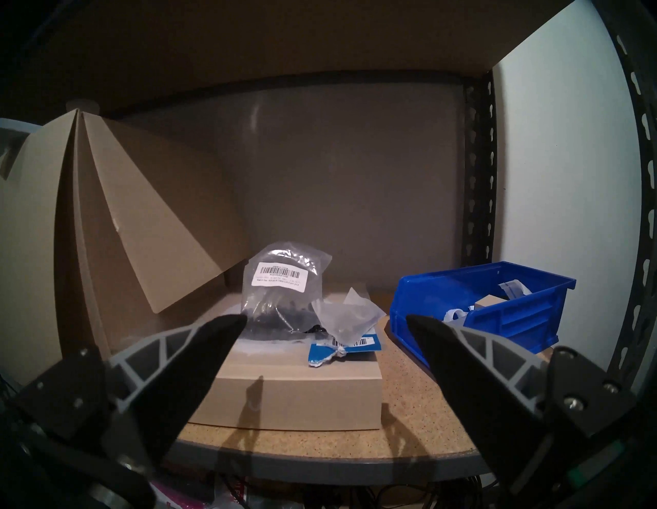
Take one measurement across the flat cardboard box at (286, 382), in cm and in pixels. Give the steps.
Real size ≈ 6.1 cm
Edges: (285, 429), (288, 345)
Size in pixels = √((288 − 285)² + (429 − 345)²) = 84 px
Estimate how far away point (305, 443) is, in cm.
16.0
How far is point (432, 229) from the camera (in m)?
0.430
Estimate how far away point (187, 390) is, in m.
0.072
